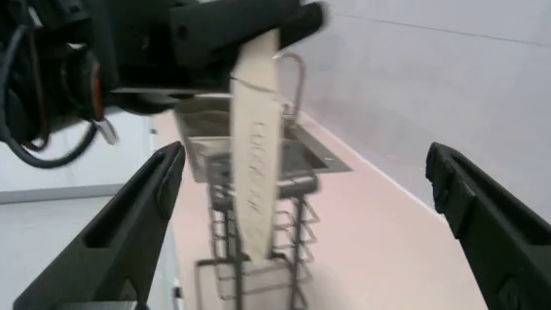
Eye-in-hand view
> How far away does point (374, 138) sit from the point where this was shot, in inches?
34.9
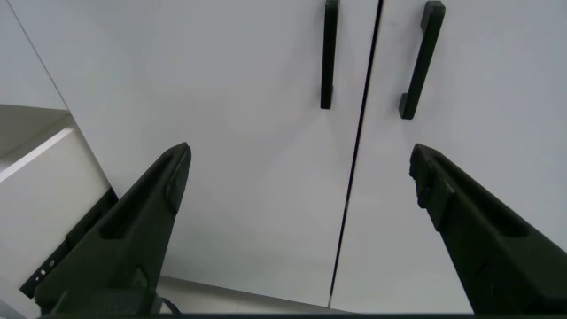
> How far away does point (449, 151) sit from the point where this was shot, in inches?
12.5
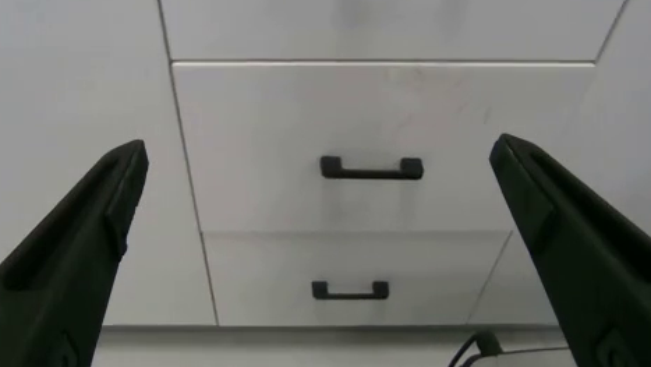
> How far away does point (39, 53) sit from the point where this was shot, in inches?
14.6
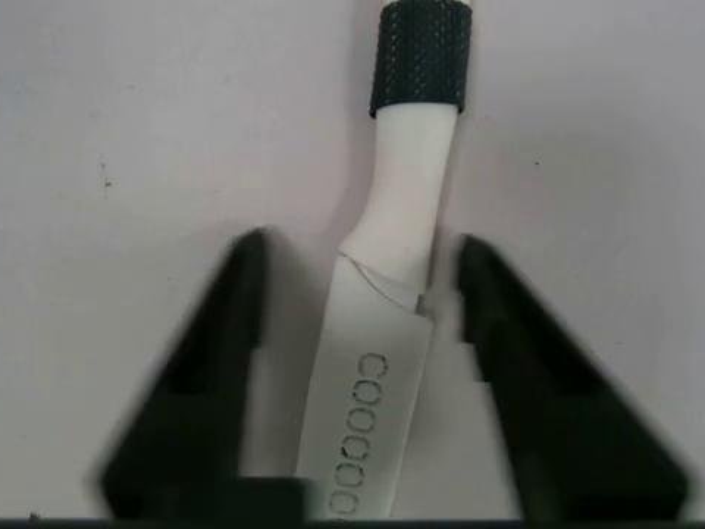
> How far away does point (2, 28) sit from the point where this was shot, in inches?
4.2
